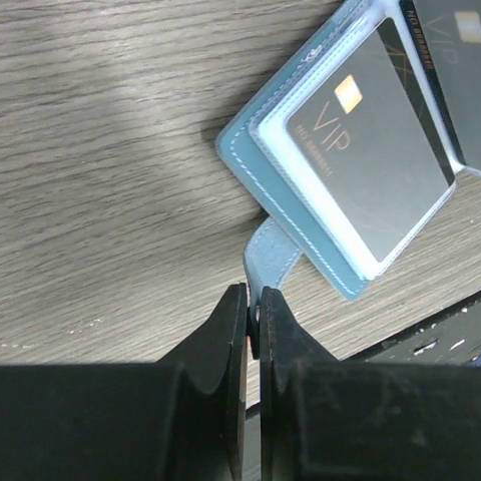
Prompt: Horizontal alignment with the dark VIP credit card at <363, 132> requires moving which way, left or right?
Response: right

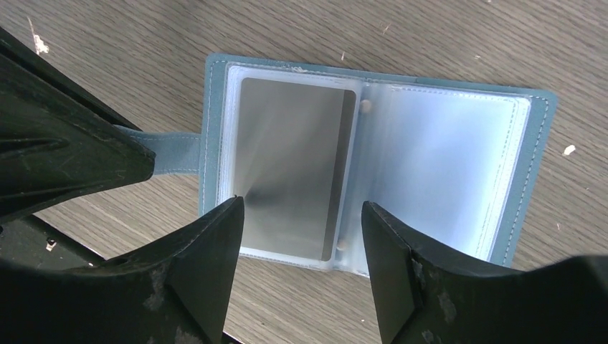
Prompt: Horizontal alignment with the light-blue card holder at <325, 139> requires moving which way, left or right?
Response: right

